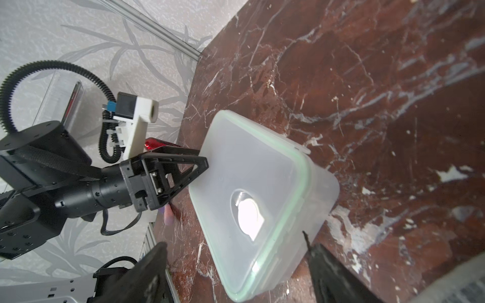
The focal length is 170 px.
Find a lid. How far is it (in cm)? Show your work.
Position in the image: (246, 194)
Edges: (212, 257), (271, 130)
Span in the image = √((271 - 212)² + (257 - 130)²) = 140 px
Actual span ≈ 14.1 cm
Depth = focal length × actual span / span in the image = 170 × 14.1 / 140 = 17.1 cm
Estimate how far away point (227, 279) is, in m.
0.159
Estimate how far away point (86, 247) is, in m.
0.620
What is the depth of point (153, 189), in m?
0.211
